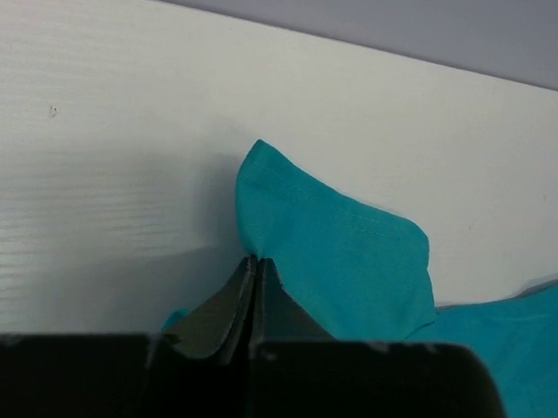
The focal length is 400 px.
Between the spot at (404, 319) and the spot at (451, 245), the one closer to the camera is the spot at (404, 319).
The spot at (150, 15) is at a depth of 0.177 m.
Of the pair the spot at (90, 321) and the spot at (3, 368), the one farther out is the spot at (90, 321).
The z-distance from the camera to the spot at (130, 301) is 0.165 m.
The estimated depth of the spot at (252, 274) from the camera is 0.121 m.
